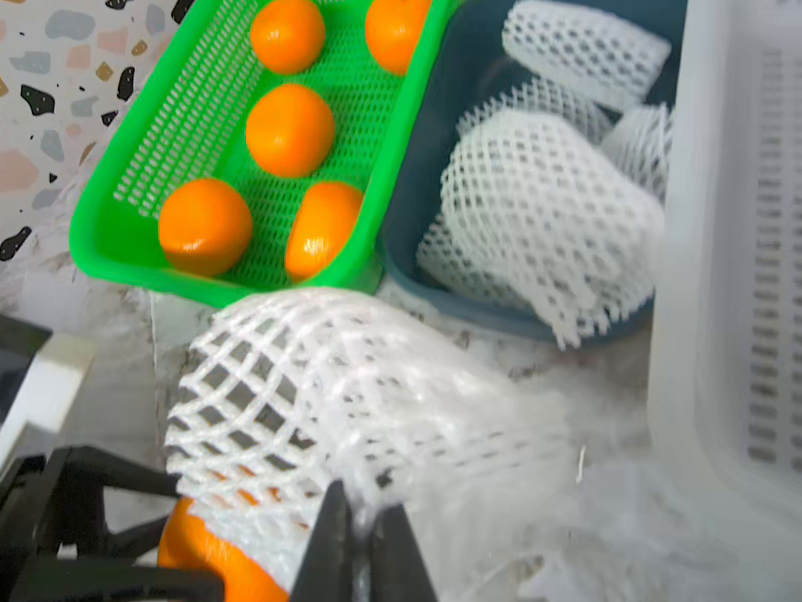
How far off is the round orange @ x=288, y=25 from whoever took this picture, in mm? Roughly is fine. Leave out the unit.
460

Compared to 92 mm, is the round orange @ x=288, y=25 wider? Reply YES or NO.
NO

